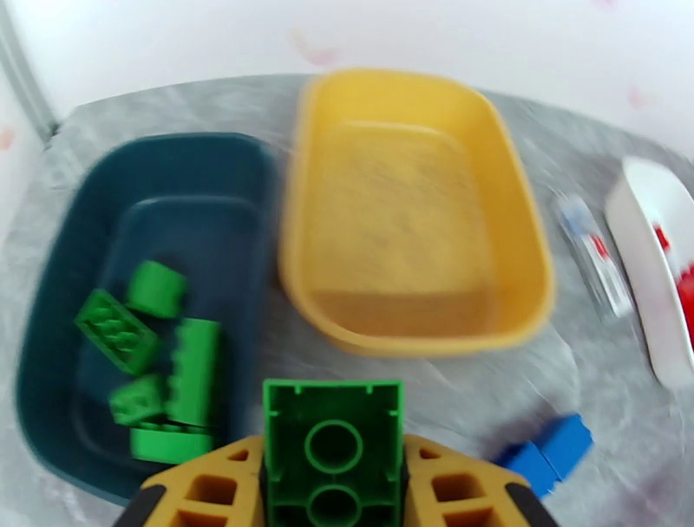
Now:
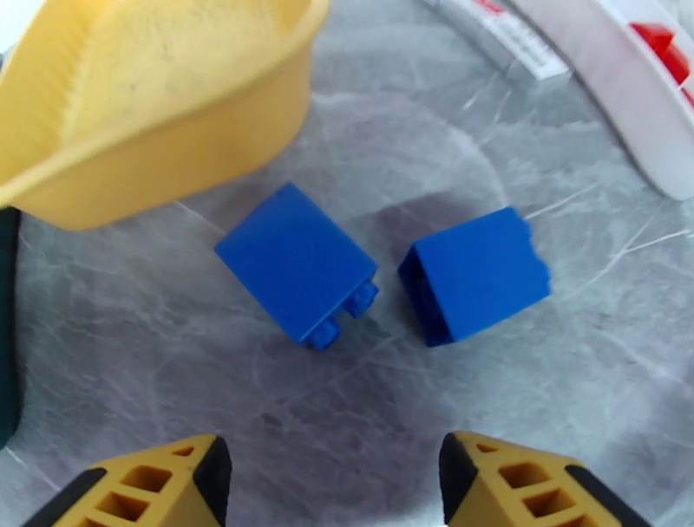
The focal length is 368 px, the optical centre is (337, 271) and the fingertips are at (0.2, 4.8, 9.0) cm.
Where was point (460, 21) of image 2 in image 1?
[582, 257]
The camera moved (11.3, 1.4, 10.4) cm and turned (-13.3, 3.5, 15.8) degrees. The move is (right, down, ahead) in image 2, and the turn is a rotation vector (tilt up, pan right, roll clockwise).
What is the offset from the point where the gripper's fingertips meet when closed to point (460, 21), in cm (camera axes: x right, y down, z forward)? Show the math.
In image 1: (582, 257)
Lens distortion: too large to triangulate
Depth by eye: about 16.1 cm
Right of the camera: about 7.1 cm
Down from the camera: about -14.4 cm
Offset = (right, down, depth) - fingertips = (7.1, -14.4, 16.1) - (0.2, 4.8, 9.0) = (6.9, -19.2, 7.1) cm
Between the fingers? no
